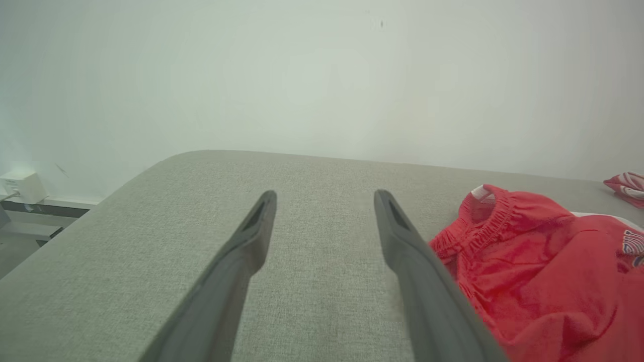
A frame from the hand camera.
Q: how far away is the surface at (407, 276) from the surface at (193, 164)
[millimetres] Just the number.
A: 427
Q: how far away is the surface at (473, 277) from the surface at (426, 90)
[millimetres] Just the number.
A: 477
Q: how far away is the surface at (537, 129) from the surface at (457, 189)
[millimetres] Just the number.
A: 421
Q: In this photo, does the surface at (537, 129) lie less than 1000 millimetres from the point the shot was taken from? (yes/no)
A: Yes.
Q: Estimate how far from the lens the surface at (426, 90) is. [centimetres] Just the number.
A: 55.8
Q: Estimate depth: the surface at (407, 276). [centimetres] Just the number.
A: 7.7
